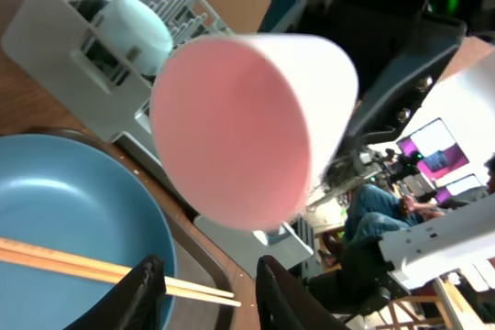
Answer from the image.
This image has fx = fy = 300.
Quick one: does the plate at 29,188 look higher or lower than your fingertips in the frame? higher
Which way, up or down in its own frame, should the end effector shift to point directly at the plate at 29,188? down
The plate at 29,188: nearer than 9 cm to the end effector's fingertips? nope
